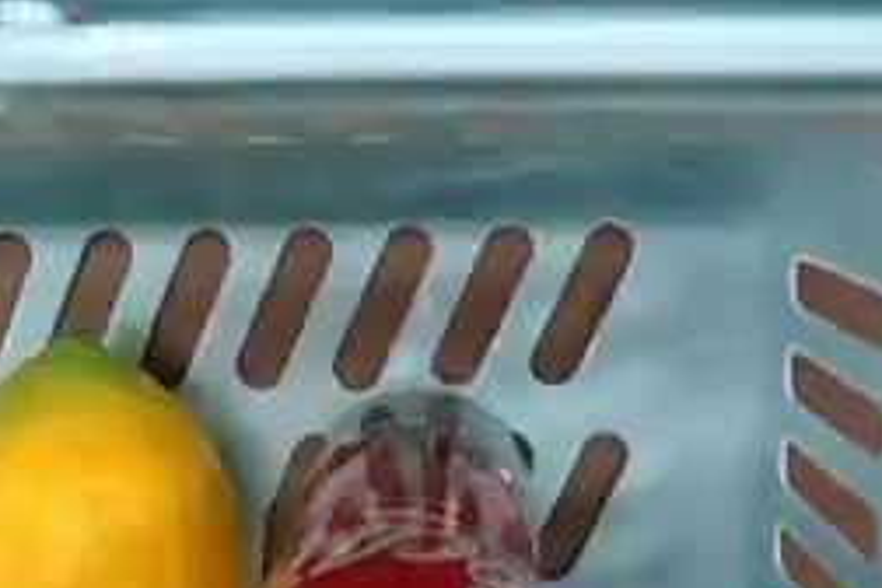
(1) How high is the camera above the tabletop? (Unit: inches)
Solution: About 11.7in.
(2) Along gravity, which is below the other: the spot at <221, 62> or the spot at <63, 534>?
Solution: The spot at <63, 534>.
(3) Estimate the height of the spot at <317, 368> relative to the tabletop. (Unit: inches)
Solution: About 0.0in.
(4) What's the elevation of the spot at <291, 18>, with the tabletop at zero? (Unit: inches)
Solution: About 6.9in.
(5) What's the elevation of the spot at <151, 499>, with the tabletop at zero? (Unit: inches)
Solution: About 1.9in.
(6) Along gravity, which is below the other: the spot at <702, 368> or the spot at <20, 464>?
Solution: The spot at <702, 368>.
